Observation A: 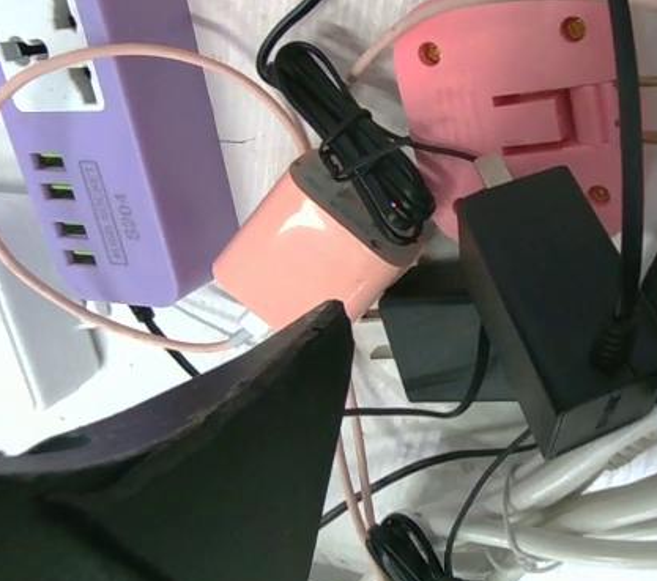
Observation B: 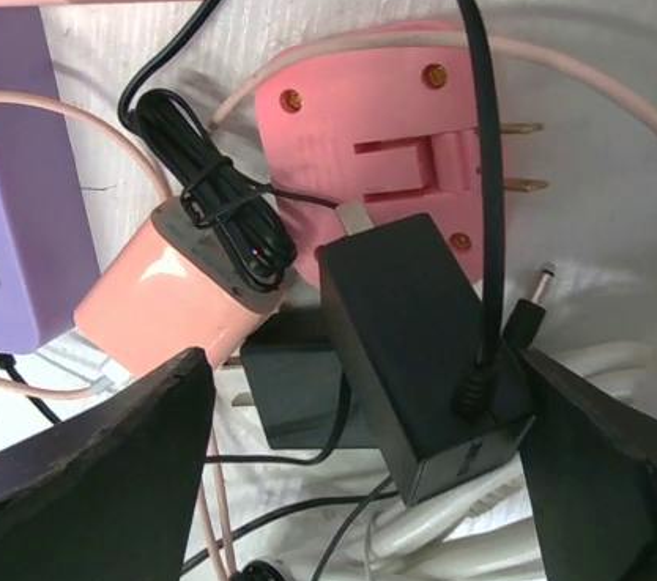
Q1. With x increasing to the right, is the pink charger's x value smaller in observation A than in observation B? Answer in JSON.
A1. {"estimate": "no"}

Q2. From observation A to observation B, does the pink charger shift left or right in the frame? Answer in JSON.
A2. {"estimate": "left"}

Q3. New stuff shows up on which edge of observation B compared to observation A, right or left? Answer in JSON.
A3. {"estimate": "right"}

